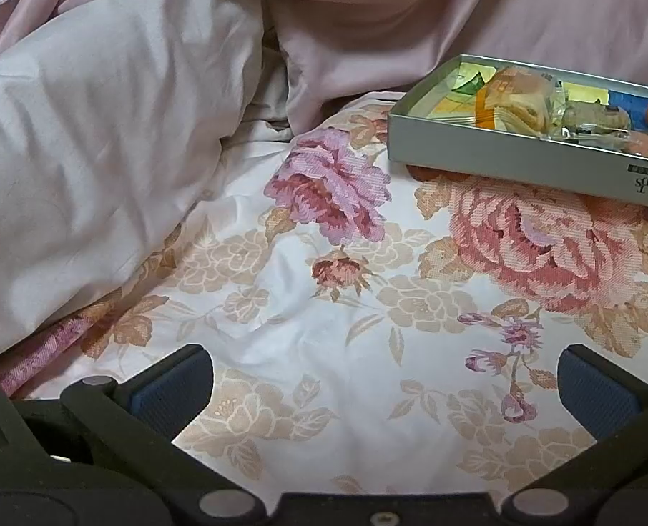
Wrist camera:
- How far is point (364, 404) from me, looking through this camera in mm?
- Approximately 285 millimetres
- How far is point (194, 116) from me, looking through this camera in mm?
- Approximately 386 millimetres
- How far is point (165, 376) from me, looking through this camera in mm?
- Approximately 112 millimetres
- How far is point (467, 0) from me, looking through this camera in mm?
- Approximately 512 millimetres
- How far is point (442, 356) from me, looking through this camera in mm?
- Approximately 315 millimetres
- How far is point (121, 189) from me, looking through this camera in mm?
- Approximately 330 millimetres
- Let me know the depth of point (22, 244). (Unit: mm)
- Approximately 269 millimetres
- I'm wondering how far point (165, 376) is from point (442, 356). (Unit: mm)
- Approximately 231 millimetres
